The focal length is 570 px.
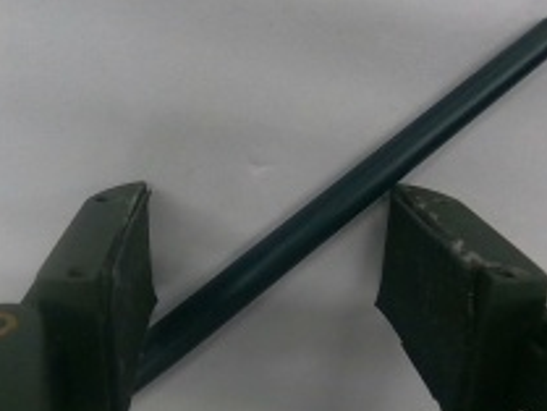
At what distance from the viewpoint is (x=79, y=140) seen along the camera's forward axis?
0.10 meters

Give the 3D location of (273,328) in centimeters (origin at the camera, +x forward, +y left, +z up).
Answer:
(11.0, 0.0, -2.4)

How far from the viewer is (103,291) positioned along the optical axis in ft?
0.22

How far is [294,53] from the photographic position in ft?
0.32

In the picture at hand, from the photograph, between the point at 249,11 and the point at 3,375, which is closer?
the point at 3,375

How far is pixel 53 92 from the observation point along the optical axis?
3.72 inches

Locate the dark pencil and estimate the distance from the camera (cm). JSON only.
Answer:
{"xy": [365, 189], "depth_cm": 10.0}

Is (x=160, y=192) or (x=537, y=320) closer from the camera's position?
(x=537, y=320)

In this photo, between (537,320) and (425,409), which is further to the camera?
(425,409)

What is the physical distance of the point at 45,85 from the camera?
0.308ft

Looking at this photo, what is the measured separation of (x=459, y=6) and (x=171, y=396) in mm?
89

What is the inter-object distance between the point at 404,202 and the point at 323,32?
1.21 inches

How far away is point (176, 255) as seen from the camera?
0.342 feet

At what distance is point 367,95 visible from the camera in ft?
0.33

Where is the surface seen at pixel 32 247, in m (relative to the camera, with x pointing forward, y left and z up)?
(0.101, 0.044, -0.008)

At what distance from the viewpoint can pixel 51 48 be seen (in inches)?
3.64

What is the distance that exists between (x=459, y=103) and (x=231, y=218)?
0.142 ft

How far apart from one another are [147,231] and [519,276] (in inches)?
2.37
